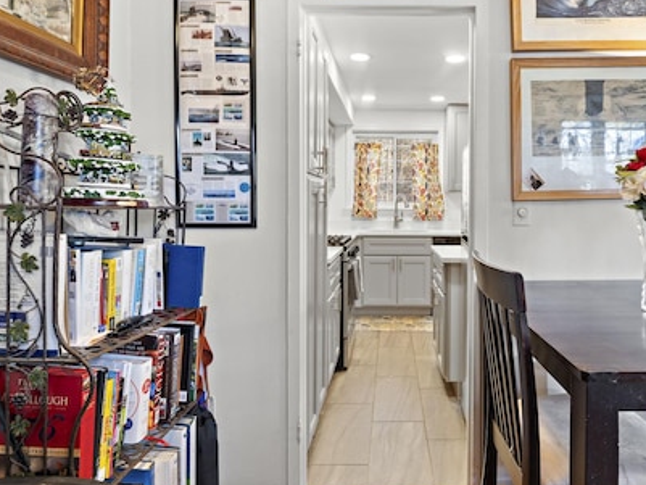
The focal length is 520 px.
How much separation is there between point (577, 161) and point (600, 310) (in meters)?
0.86

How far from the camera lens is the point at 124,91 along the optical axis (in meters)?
2.24

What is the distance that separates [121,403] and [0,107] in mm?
878

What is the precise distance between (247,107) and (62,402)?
4.13ft

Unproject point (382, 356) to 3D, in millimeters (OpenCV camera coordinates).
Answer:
(488, 900, 4197)

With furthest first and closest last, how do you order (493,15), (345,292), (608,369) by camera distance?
1. (345,292)
2. (493,15)
3. (608,369)

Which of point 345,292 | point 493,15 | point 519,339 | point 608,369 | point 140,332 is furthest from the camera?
point 345,292

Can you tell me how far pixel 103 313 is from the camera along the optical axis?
156 centimetres

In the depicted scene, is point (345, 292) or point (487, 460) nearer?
point (487, 460)

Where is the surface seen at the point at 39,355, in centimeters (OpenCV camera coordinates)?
(-70, 28, 145)

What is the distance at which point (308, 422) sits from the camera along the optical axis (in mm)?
2463

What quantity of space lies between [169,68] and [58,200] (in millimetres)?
1095

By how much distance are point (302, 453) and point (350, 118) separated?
3942 mm

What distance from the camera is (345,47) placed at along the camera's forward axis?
368 centimetres

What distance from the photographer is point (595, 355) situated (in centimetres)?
103

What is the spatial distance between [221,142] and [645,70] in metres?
1.79

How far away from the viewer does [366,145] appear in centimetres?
599

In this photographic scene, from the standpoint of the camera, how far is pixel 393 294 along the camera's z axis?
18.0 feet

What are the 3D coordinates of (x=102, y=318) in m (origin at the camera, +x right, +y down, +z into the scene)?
(-0.59, 0.20, 1.55)

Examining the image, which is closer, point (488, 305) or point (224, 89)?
point (488, 305)

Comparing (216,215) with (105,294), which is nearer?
(105,294)

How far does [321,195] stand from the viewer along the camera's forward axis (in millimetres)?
2844

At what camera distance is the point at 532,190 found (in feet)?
6.79
